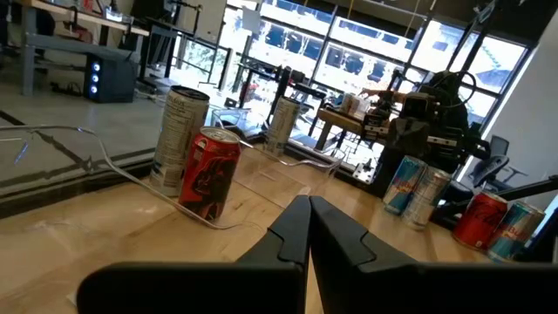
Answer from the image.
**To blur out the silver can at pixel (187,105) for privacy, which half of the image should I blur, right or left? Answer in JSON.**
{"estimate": "left"}

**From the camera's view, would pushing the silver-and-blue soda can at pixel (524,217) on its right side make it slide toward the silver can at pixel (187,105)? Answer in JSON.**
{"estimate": "yes"}

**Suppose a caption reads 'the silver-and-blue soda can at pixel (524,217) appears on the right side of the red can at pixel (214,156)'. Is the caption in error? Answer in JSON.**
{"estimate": "no"}

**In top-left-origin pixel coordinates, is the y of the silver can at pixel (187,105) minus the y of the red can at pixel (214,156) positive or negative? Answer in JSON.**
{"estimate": "negative"}

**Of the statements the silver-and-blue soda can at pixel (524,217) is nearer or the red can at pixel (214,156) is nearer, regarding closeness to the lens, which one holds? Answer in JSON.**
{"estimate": "the red can is nearer"}

